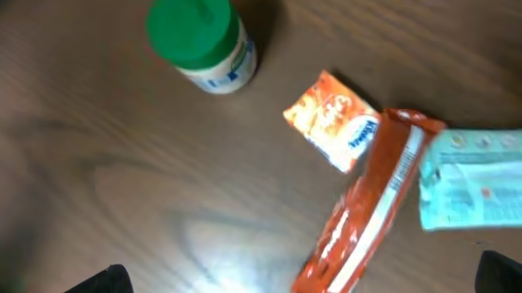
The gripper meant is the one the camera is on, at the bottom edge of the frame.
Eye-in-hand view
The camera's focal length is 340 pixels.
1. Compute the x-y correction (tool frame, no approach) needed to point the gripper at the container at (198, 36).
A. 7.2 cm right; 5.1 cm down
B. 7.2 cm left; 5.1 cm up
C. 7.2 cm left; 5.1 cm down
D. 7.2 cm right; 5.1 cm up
B.
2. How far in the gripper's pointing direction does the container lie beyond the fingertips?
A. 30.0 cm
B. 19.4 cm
B.
